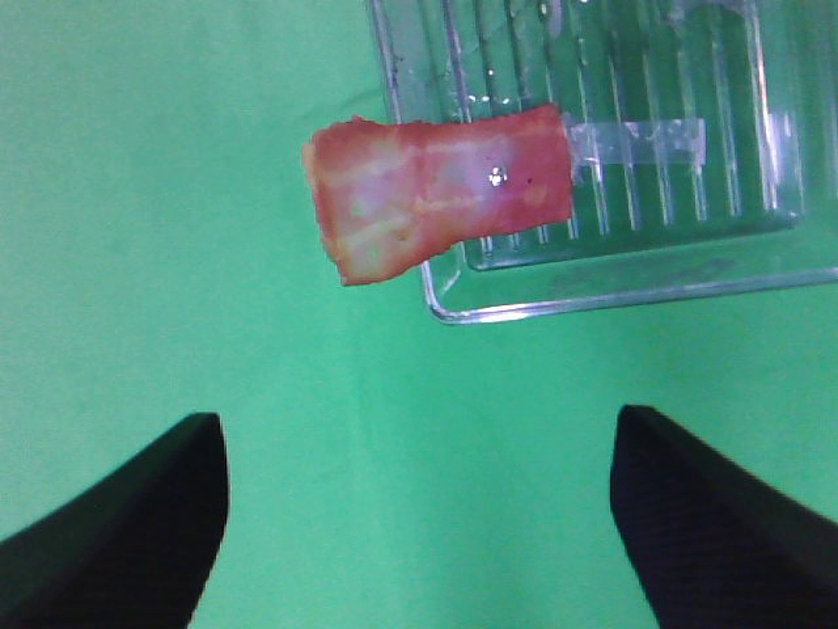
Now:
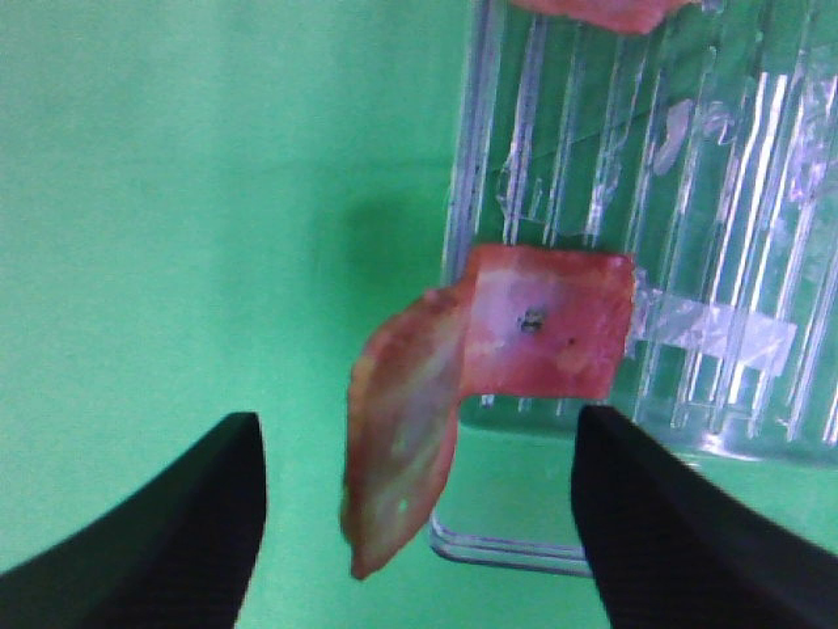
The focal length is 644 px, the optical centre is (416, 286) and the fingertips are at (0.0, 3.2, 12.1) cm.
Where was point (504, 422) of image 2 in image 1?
[503, 259]
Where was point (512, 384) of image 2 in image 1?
[497, 225]
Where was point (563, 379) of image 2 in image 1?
[533, 210]
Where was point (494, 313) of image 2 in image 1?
[468, 176]
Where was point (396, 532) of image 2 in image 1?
[373, 267]
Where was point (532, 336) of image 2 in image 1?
[501, 186]
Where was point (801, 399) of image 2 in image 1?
[734, 179]
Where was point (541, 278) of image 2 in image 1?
[495, 141]
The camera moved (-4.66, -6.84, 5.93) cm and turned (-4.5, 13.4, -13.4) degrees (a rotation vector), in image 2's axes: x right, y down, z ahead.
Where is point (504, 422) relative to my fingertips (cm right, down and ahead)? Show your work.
Same point in image 1: (503, 259)
Lens distortion: small
Corrected for the turn = (503, 259) rotated by (4.5, -13.4, 13.4) degrees = (363, 212)
Parallax in y = 212 - 422 = -210 px
Pixels from centre = 212 - 286 = -74 px
Depth = (focal length * move down - pixels from centre * move ahead) / parallax = (644 * (-6.84) - (-74) * 5.93) / (-210) = (-4404.96 - (-438.82)) / (-210) = -3966.14 / (-210) = 18.9 cm
Right of the camera = (x - centre x) * depth / focal length = (504 - 416) * 18.9 / 644 = 2.6 cm
Down from the camera = (y - centre y) * depth / focal length = (422 - 286) * 18.9 / 644 = 4.0 cm
Offset = (right, down, depth) - fingertips = (2.6, 4.0, 18.9) - (0.0, 3.2, 12.1) = (2.6, 0.8, 6.8) cm
Between the fingers? no
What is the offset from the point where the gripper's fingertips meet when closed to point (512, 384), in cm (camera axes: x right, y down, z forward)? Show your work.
Same point in image 1: (497, 225)
Lens distortion: small
Corrected for the turn = (497, 225) rotated by (4.5, -13.4, 13.4) degrees = (365, 177)
Parallax in y = 177 - 384 = -207 px
Pixels from centre = 177 - 286 = -109 px
Depth = (focal length * move down - pixels from centre * move ahead) / parallax = (644 * (-6.84) - (-109) * 5.93) / (-207) = (-4404.96 - (-646.37)) / (-207) = -3758.59 / (-207) = 18.2 cm
Right of the camera = (x - centre x) * depth / focal length = (512 - 416) * 18.2 / 644 = 2.7 cm
Down from the camera = (y - centre y) * depth / focal length = (384 - 286) * 18.2 / 644 = 2.8 cm
Offset = (right, down, depth) - fingertips = (2.7, 2.8, 18.2) - (0.0, 3.2, 12.1) = (2.7, -0.4, 6.1) cm
Between the fingers? no
